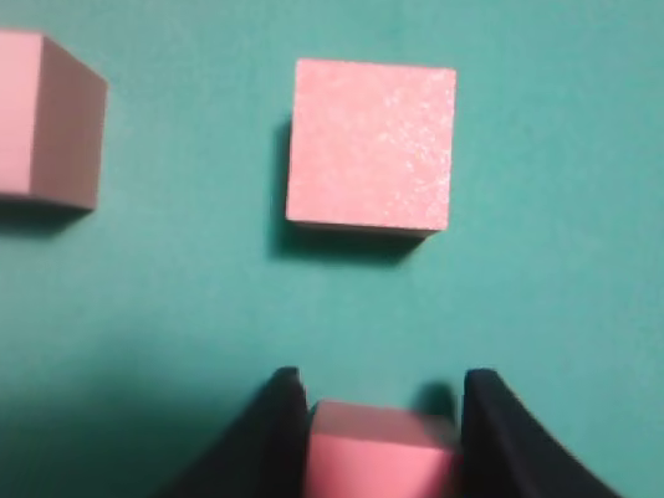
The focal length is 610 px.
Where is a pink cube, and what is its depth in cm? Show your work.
Pixel: (45, 99)
Edges: (46, 39), (46, 201)
Size in the image = 201 - 39 = 162 px
Real size ≈ 3.1 cm
Depth = focal length * real size / size in the image = 610 * 3.1 / 162 = 11.7 cm
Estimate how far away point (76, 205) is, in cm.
13.2
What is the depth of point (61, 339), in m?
0.140
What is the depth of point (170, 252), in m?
0.142
